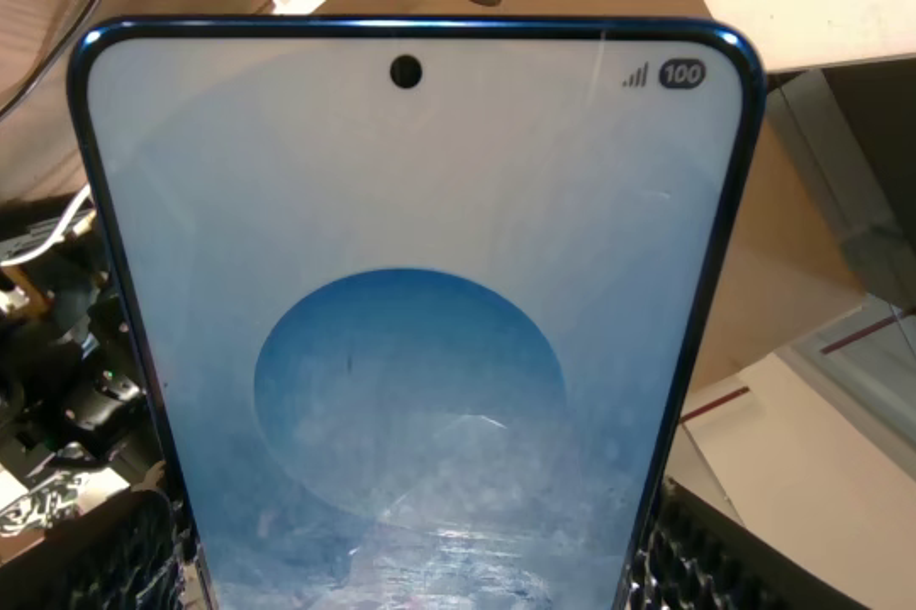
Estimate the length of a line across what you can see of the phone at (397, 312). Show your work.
Physical size ≈ 8.0 cm
Endpoints: (126, 312), (706, 312)
Size in the image = 706 - 126 = 580 px
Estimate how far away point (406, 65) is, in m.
0.061
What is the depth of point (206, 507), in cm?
9.2
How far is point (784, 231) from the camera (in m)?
0.827
